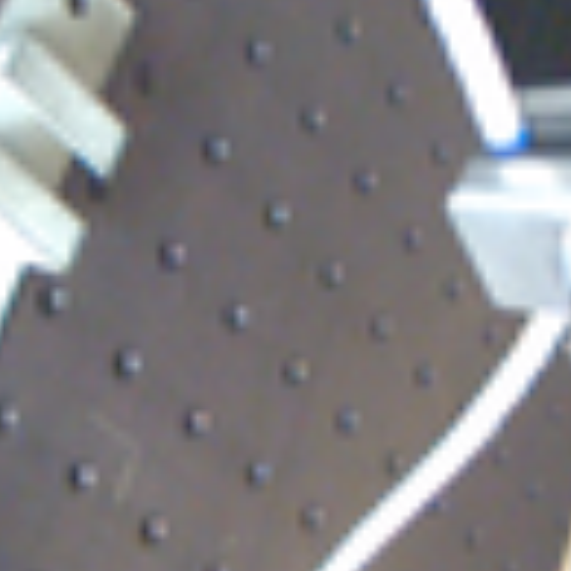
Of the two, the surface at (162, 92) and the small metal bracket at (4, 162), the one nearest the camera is the small metal bracket at (4, 162).
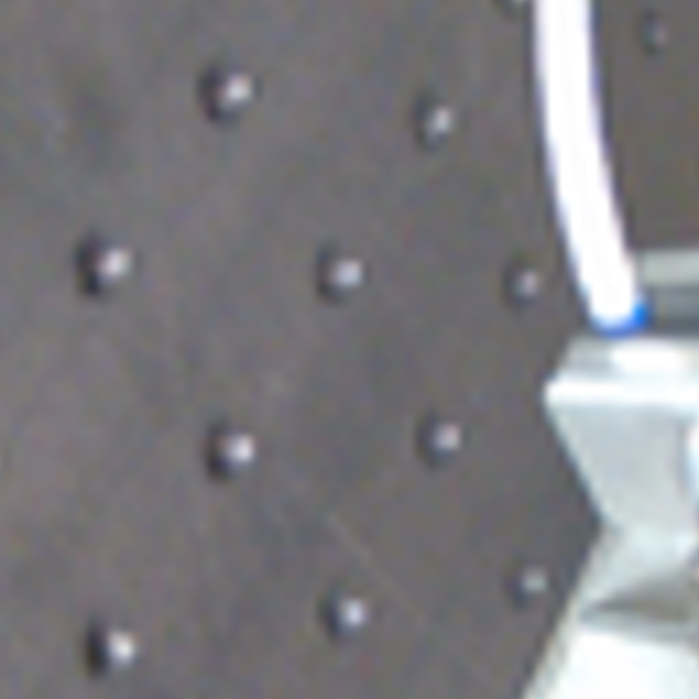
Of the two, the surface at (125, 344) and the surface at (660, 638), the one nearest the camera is the surface at (125, 344).
